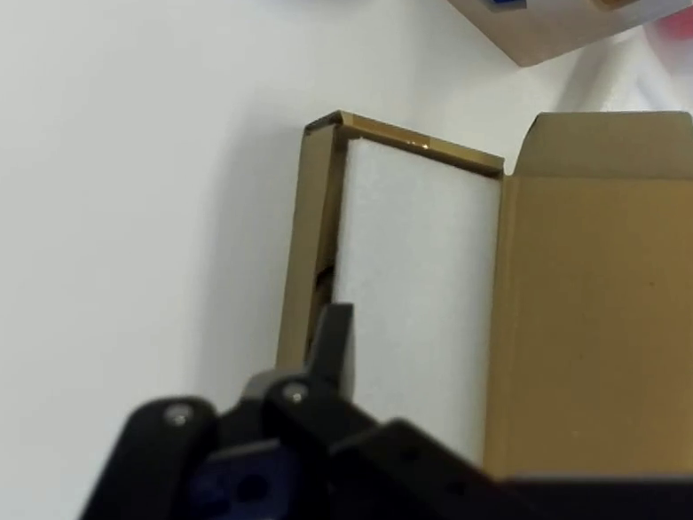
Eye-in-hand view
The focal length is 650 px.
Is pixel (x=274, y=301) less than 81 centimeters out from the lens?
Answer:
Yes
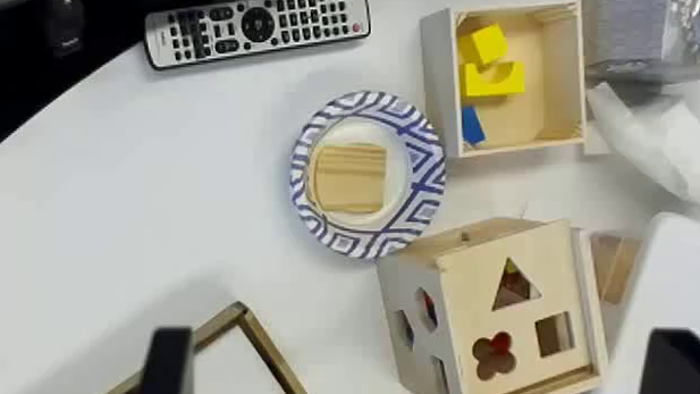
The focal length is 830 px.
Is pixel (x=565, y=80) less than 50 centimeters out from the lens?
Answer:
No
